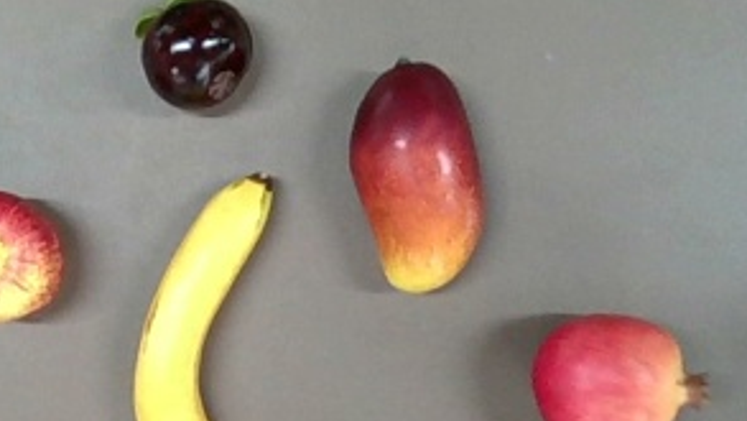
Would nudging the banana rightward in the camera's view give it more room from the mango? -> no
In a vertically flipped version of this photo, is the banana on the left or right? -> left
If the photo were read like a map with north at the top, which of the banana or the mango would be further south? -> the banana
